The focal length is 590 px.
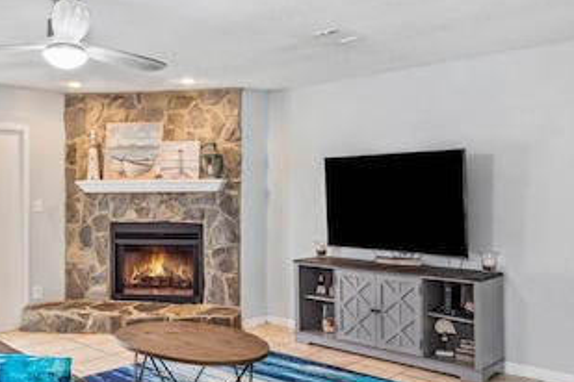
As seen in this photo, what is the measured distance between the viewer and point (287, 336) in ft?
18.4

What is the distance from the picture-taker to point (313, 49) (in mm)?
4338

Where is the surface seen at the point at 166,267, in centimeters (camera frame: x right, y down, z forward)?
(-127, 81, 616)

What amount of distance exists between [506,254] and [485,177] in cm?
61

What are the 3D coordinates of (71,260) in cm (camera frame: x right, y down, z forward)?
(-225, 73, 608)

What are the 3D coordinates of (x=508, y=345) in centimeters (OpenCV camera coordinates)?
(166, 117, 452)

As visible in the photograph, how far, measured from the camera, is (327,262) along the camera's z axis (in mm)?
5211

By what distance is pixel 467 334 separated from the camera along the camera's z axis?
4563 millimetres

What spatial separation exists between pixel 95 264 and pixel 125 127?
145 centimetres

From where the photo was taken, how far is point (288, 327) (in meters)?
5.94

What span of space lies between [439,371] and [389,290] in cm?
70

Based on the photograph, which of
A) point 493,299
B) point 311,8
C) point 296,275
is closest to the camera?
point 311,8

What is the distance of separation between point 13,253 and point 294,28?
147 inches

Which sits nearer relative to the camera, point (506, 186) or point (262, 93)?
point (506, 186)

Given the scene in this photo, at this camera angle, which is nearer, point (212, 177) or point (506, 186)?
point (506, 186)

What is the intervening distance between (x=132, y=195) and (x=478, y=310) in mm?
3518

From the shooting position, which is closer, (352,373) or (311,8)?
(311,8)

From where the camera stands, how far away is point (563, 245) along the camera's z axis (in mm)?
4250

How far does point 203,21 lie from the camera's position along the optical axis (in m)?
3.58

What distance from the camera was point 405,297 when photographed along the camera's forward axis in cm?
457

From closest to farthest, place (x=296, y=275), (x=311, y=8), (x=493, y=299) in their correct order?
(x=311, y=8) → (x=493, y=299) → (x=296, y=275)

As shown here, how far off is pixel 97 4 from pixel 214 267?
10.7 ft

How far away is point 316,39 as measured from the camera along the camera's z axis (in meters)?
4.08
